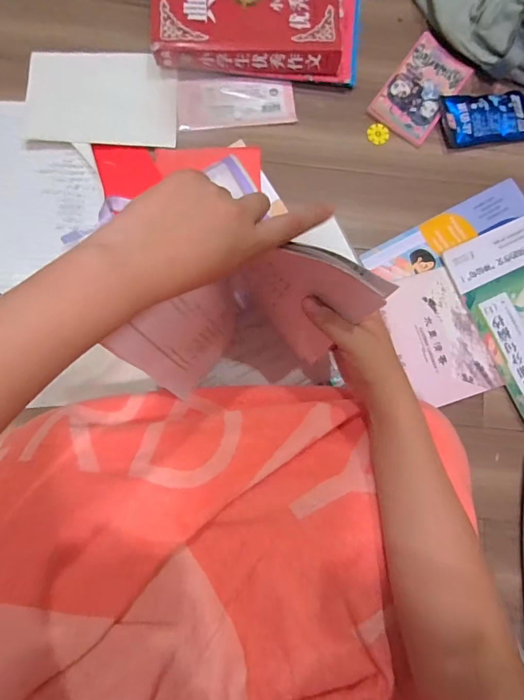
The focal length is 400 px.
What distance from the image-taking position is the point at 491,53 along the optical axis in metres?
0.578

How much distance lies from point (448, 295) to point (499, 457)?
22.4cm

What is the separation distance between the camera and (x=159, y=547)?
38.0 cm

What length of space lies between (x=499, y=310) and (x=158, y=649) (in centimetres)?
54.8

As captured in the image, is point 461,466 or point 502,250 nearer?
point 461,466

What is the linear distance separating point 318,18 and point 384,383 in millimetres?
532

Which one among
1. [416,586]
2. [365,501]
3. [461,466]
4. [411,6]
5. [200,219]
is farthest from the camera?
[411,6]

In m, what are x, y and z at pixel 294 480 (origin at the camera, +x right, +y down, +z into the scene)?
(0.032, 0.130, 0.400)

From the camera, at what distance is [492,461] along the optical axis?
1.739 feet

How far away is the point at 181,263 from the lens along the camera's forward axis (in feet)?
0.839

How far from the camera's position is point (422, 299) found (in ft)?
1.795

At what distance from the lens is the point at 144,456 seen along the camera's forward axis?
0.404 meters

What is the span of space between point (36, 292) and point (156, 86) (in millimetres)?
519

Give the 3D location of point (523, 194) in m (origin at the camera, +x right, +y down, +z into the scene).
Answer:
(0.373, -0.221, 0.574)

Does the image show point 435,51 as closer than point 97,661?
No

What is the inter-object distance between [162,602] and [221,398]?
7.93 inches

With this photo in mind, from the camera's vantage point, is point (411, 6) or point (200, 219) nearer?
point (200, 219)

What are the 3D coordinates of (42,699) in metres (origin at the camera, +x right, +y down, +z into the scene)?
(-0.164, 0.261, 0.301)

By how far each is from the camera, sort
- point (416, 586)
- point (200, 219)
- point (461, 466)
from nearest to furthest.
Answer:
point (200, 219) → point (416, 586) → point (461, 466)

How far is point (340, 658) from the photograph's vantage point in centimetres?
33.5

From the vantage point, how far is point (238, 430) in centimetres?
42.2

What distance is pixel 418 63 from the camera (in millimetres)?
596

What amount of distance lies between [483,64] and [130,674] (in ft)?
2.745
